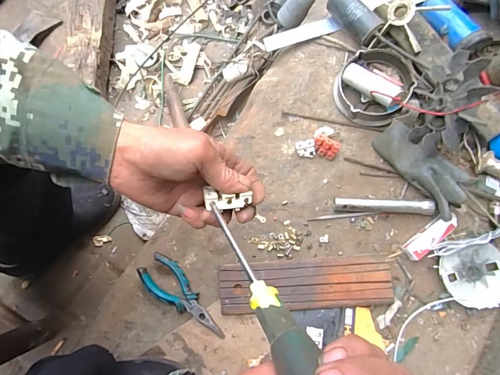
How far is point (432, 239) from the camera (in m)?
0.520
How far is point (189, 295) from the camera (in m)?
0.504
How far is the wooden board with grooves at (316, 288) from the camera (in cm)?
51.8
